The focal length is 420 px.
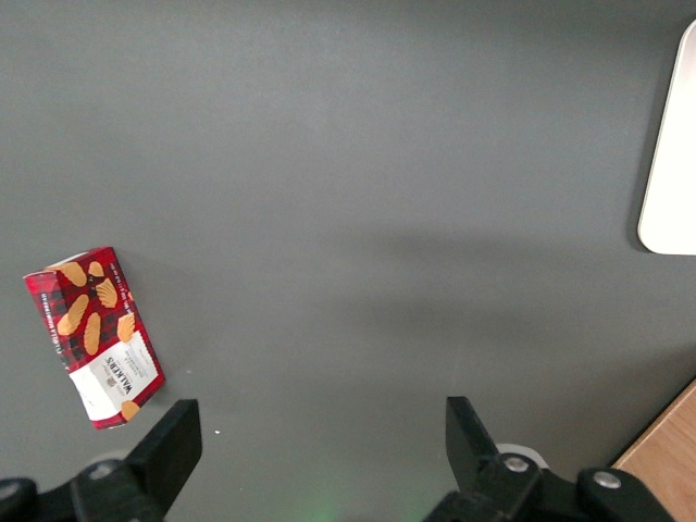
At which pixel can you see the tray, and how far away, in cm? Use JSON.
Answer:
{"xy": [673, 152], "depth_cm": 48.2}

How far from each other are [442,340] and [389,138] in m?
0.276

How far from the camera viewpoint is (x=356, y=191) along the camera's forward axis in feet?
1.718

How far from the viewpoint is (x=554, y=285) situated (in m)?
0.543

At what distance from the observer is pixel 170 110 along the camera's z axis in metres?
0.509

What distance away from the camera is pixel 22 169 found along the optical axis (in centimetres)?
54.1

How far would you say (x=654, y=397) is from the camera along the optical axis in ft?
1.912

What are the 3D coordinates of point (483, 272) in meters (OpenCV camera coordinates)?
(0.171, 0.007, 0.544)

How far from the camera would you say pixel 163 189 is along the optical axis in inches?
21.17

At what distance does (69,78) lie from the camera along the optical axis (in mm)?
505

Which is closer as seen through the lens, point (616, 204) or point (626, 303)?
point (616, 204)

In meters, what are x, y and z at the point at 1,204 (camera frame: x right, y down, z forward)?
(-0.464, -0.082, 0.557)

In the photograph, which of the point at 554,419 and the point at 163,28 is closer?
the point at 163,28

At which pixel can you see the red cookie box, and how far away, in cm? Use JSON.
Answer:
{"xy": [94, 335], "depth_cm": 52.3}

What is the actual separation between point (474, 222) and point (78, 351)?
0.505 meters

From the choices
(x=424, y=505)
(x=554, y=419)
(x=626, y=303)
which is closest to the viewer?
(x=626, y=303)

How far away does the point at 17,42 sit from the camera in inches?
19.56

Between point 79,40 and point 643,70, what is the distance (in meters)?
0.643

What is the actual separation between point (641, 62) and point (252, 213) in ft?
1.570
